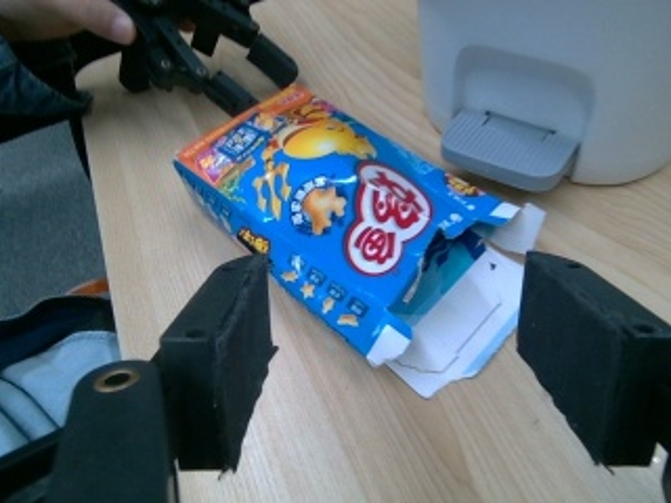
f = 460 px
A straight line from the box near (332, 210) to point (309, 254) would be 2.3 centimeters long.
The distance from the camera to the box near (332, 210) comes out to 21.3 centimeters.
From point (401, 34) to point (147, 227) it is 26.3 centimeters.
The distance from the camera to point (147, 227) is 29.5 centimeters.
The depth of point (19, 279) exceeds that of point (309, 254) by 96.8 centimeters.
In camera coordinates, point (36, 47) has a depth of 31.7 centimeters.
